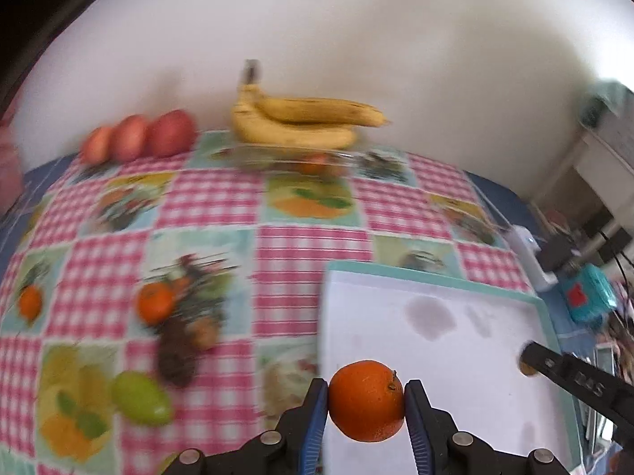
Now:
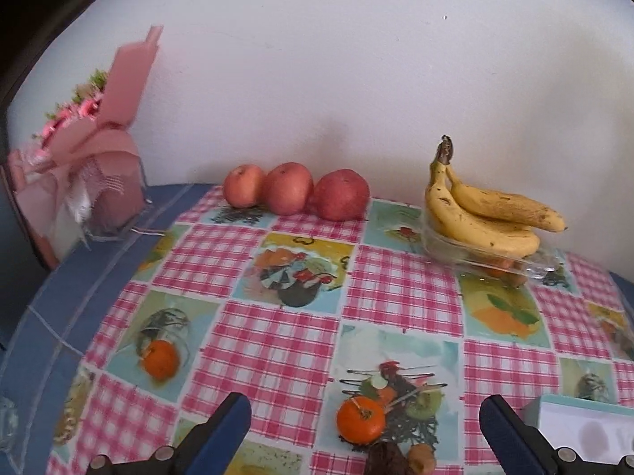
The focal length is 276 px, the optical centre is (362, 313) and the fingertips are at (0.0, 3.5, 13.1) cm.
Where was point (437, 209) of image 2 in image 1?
[236, 121]
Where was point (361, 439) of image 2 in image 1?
[150, 319]
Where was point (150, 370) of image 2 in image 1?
[23, 312]
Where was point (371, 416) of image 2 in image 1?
[153, 296]
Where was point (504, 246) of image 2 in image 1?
[307, 141]
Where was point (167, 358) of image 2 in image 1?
[35, 301]
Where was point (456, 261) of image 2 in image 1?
[260, 163]
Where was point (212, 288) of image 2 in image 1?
[66, 236]
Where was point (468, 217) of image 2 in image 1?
[271, 123]
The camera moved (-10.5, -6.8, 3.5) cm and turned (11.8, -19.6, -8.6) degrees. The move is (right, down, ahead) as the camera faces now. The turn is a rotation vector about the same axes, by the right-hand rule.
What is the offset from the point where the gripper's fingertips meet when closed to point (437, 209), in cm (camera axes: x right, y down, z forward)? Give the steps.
In image 1: (236, 121)
Lens distortion: too large to triangulate
Estimated depth ≈ 28.1 cm
Right of the camera ≈ 8.3 cm
Down from the camera ≈ -11.5 cm
From the fingertips = (right, down, depth) - fingertips = (8.3, -11.5, 28.1) - (0.0, 3.5, 13.1) = (8.3, -15.0, 15.0) cm
Between the fingers? no
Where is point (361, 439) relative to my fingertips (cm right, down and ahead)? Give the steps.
In image 1: (150, 319)
Lens distortion: too large to triangulate
Estimated depth ≈ 18.8 cm
Right of the camera ≈ -0.1 cm
Down from the camera ≈ 9.3 cm
From the fingertips = (right, down, depth) - fingertips = (-0.1, 9.3, 18.8) - (0.0, 3.5, 13.1) = (-0.1, 5.8, 5.7) cm
Between the fingers? no
